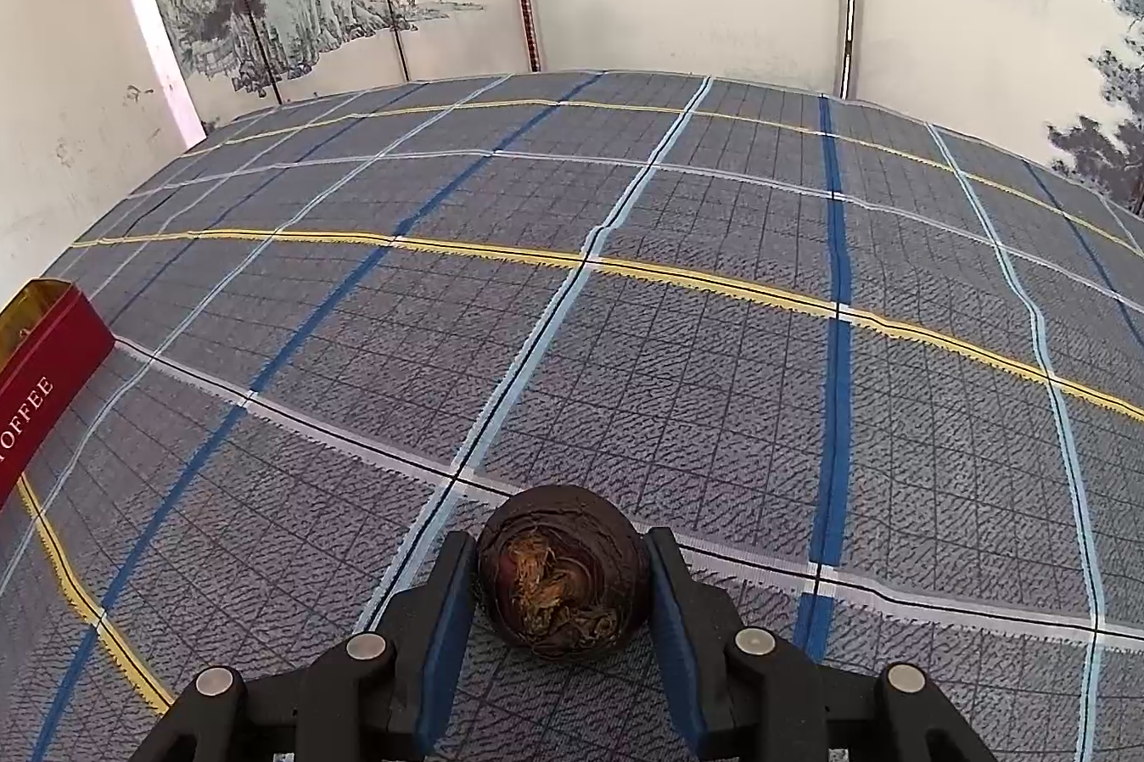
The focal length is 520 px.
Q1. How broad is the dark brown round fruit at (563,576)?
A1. 0.035 m

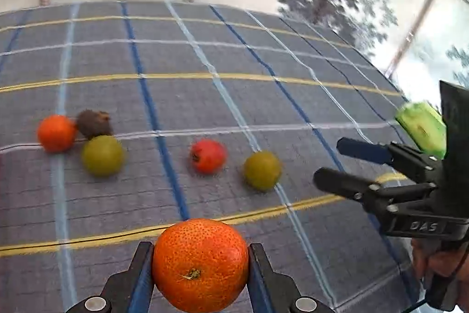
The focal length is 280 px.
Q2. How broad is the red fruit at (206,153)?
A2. 0.032 m

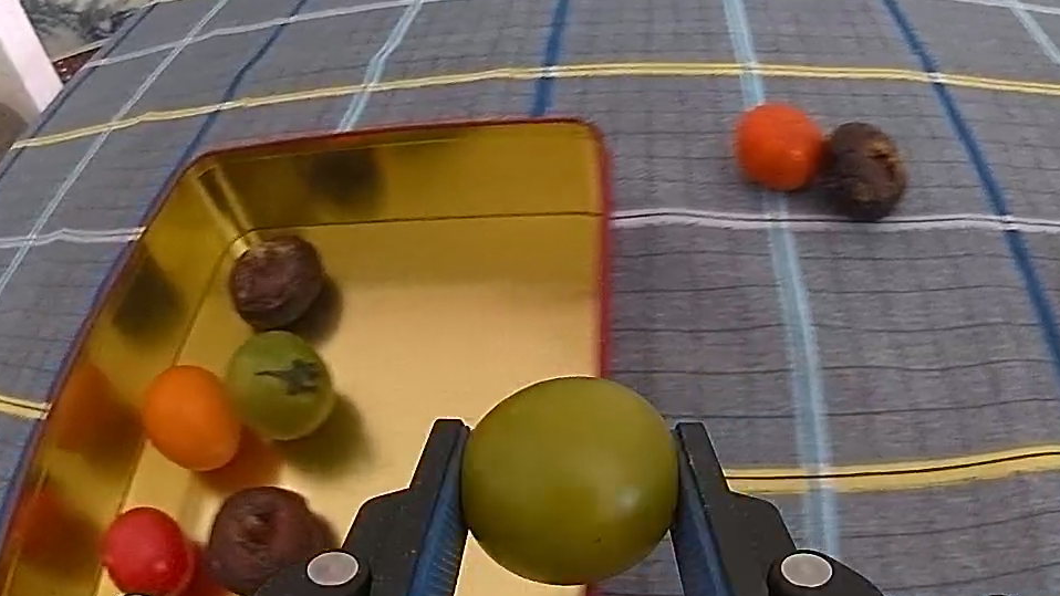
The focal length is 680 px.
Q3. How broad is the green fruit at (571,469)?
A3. 0.034 m

